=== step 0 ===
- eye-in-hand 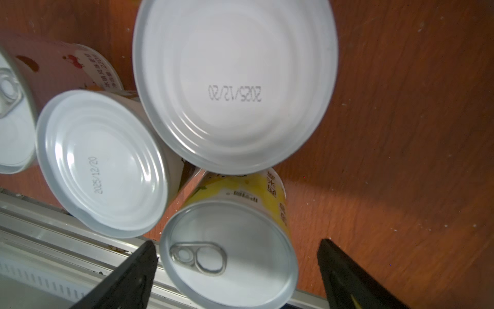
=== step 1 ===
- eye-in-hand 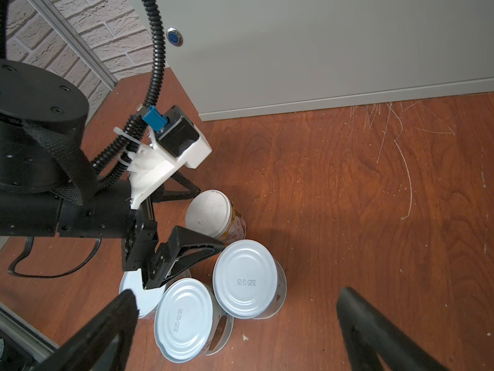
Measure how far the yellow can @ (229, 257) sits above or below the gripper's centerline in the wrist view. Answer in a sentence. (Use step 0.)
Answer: In the eye-in-hand camera, the up/down gap between the gripper's aim and the yellow can @ (229, 257) is 0.1 centimetres down.
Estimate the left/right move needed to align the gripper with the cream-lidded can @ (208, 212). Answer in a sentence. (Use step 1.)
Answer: The side offset from the fingertips to the cream-lidded can @ (208, 212) works out to 3.3 centimetres left.
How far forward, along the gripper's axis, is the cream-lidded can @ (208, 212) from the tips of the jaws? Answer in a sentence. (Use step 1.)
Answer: Along the gripper's pointing direction, the cream-lidded can @ (208, 212) lies ahead of the fingertips by 16.3 centimetres.
